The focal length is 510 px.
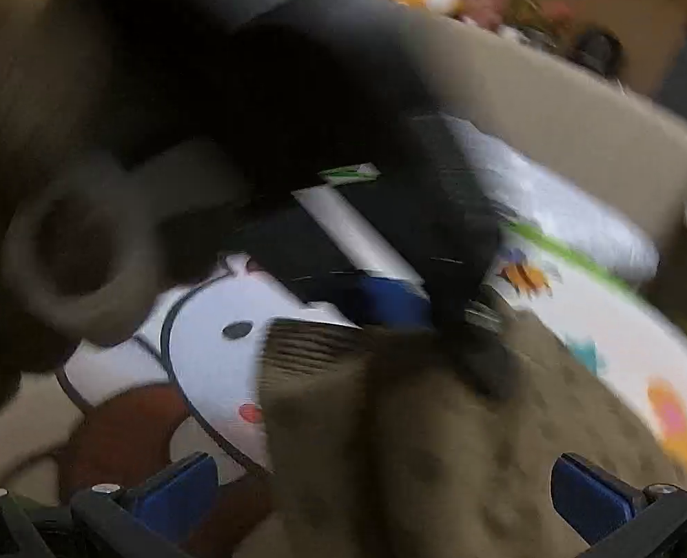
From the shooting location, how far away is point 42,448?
0.17 m

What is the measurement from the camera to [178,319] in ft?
0.85

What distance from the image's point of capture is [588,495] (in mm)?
96

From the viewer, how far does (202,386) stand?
226mm

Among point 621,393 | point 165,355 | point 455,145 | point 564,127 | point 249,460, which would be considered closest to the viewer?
point 455,145

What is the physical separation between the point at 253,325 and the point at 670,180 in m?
1.28

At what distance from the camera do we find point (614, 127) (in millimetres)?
1239

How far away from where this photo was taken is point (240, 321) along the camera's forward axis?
10.86 inches

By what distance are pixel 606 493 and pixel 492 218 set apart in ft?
0.22

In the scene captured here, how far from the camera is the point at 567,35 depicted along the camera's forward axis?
169.1cm

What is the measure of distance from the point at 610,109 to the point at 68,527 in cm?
150.0

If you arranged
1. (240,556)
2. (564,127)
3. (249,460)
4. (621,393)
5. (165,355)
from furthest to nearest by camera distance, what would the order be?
(564,127)
(621,393)
(165,355)
(249,460)
(240,556)

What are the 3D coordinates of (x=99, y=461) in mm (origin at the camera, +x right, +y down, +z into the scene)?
(-94, 66, 173)

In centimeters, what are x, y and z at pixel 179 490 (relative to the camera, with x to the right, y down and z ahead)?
(-3.5, 4.3, 9.8)

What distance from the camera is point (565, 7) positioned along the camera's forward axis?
1459 mm

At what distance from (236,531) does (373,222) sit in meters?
0.12

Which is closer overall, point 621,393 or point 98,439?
point 98,439

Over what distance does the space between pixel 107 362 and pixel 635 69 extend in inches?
78.23

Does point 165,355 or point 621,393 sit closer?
point 165,355

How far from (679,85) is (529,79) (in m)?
0.56

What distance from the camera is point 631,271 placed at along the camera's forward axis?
3.358 ft

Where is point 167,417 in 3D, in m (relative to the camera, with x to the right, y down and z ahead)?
(-0.075, 0.056, 0.203)
